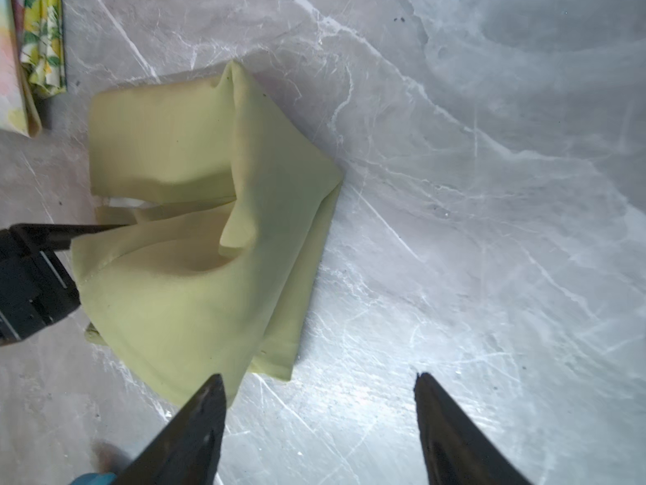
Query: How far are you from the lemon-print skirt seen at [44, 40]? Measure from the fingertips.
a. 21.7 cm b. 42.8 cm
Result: b
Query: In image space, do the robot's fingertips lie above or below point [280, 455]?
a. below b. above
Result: b
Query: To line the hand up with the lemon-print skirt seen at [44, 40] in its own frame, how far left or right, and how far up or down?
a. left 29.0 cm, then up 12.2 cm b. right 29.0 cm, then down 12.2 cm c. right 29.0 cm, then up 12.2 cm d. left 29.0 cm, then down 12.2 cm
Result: a
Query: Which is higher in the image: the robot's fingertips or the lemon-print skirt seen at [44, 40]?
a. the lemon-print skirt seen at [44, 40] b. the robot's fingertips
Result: a
